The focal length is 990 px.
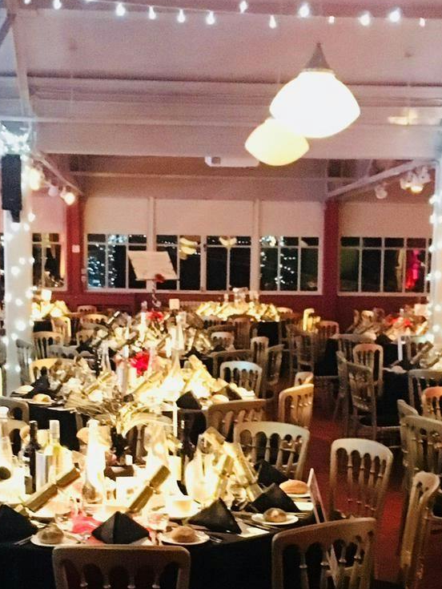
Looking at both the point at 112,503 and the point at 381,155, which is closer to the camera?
the point at 112,503

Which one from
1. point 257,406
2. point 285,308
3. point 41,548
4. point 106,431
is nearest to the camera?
point 41,548

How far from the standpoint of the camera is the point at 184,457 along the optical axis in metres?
4.47

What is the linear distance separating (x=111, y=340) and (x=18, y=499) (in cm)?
588

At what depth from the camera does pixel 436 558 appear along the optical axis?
6.11 metres

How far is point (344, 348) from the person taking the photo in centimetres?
1231

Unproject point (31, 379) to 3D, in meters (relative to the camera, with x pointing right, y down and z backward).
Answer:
(-1.67, 0.75, -8.67)

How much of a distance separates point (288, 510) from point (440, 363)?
5529 mm

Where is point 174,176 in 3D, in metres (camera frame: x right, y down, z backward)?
(-0.82, -2.03, -17.67)

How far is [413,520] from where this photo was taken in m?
3.74

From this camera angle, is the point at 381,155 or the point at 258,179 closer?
the point at 381,155

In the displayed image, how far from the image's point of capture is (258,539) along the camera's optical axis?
3.53 m

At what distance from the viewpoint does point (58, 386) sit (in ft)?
23.0

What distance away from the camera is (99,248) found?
18083mm

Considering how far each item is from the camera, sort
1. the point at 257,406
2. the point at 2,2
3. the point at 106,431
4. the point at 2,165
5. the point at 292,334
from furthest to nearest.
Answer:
the point at 292,334 > the point at 2,165 > the point at 2,2 > the point at 257,406 > the point at 106,431

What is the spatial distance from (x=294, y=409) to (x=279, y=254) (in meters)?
12.2

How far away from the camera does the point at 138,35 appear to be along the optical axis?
9.32 meters

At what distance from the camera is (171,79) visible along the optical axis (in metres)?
9.79

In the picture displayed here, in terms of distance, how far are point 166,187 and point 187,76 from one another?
8196 millimetres

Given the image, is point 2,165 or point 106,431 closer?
point 106,431

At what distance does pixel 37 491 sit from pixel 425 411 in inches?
133

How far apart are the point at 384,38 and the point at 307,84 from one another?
4898 millimetres

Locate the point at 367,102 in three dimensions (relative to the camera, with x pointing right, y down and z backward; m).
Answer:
(1.43, -1.86, -9.96)
